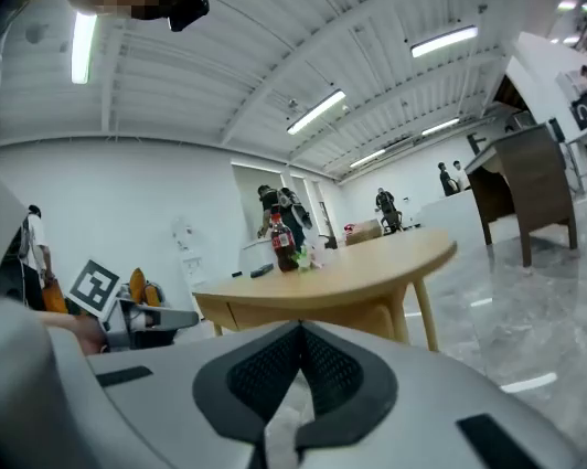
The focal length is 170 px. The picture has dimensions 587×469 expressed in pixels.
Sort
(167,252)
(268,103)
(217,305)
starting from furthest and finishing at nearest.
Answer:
(268,103) → (167,252) → (217,305)

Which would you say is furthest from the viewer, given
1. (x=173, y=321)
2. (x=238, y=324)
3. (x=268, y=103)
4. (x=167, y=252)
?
(x=268, y=103)

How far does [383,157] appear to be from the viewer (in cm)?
476.6

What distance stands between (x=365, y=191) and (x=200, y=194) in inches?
197.33

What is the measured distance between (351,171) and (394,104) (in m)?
2.842

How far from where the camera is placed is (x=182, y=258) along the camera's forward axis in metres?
1.820

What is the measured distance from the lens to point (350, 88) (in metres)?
2.365

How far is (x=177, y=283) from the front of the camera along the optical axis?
193.7 cm

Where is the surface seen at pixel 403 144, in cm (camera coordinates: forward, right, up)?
(422.6, 334.1, 285.2)

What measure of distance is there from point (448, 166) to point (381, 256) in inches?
235.36

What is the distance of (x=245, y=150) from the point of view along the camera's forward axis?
3241mm

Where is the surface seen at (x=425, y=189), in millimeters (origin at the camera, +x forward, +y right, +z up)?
(4235, 4053, 1453)

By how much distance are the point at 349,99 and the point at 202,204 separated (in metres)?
3.282

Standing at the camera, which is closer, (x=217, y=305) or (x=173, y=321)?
(x=173, y=321)

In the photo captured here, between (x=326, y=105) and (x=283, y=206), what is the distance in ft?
6.002

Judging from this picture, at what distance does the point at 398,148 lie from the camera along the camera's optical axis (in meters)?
4.379

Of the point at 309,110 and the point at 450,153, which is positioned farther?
the point at 450,153

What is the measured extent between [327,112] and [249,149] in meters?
1.766

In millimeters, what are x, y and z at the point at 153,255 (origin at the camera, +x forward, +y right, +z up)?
(1818, -1803, -251)

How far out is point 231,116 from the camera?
2482mm

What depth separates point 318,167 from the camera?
5329mm

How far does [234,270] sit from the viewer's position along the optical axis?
2.580 meters

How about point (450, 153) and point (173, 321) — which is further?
point (450, 153)
